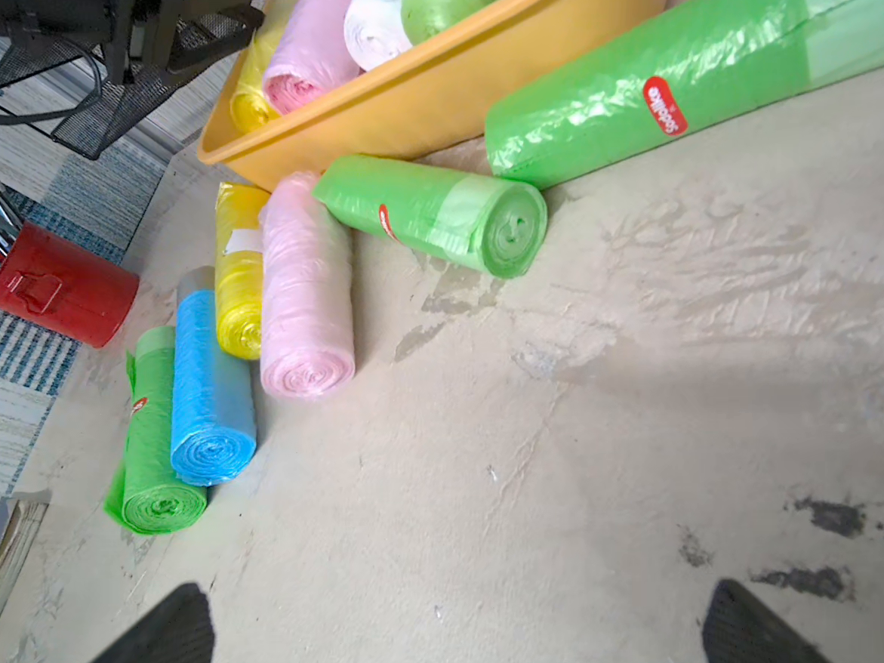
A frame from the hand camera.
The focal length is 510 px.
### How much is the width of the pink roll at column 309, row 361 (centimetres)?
Around 5.0 cm.

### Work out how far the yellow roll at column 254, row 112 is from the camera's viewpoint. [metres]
Around 0.333 m.

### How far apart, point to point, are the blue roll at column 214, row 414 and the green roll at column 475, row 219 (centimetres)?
Around 19.3 cm.

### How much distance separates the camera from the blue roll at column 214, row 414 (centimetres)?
Around 30.0 cm.

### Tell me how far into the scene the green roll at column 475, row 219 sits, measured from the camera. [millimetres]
Around 221 mm.

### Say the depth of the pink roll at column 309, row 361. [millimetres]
Around 271 mm.

